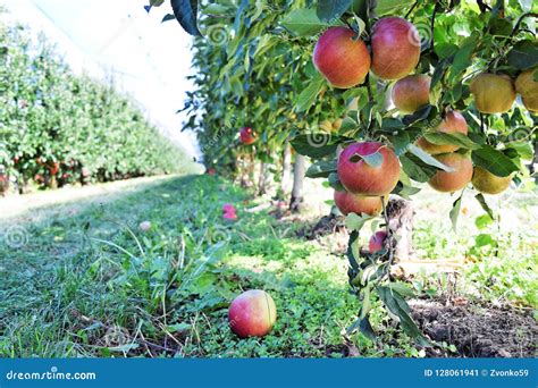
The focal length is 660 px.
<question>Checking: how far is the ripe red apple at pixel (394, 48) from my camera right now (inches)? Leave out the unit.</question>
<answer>30.1</answer>
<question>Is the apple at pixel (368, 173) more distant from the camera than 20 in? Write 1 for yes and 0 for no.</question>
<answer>1</answer>
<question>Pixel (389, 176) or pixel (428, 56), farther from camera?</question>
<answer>pixel (428, 56)</answer>
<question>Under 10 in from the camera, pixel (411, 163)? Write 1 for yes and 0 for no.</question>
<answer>0</answer>
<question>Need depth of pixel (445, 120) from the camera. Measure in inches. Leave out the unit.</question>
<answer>32.6</answer>
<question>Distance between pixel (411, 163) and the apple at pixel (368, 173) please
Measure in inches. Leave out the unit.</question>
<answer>4.0</answer>
